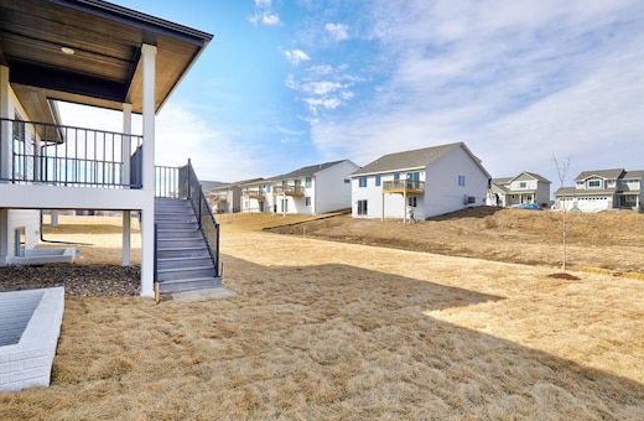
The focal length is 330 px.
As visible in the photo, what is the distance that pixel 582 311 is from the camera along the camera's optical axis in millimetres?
6359

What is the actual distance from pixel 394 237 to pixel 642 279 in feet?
49.9

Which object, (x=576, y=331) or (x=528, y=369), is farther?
(x=576, y=331)

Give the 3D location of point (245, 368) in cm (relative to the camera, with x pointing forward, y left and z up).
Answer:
(399, 89, -188)

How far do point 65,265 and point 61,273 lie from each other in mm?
1548

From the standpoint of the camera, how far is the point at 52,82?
963 centimetres

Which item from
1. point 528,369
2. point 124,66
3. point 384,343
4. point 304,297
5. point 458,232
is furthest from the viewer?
point 458,232

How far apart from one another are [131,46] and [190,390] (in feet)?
24.4

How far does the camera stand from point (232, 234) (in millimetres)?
27450

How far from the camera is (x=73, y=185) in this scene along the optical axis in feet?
24.0

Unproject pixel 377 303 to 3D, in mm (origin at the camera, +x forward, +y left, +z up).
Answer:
(6887, -1177, -1970)

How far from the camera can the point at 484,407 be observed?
316 centimetres

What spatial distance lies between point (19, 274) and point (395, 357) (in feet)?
29.5

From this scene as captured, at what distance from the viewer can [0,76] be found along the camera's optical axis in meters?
8.78

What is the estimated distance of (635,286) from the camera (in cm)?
831

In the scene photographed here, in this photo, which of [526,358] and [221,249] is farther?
[221,249]

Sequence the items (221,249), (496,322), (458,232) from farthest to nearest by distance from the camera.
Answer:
(458,232), (221,249), (496,322)

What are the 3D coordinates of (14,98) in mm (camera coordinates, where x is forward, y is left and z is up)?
(10712, 9370, 3421)

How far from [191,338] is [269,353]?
1289 mm

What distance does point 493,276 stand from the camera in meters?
9.70

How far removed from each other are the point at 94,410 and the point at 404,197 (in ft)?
98.3

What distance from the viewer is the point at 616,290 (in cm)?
798

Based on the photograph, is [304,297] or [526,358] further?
[304,297]
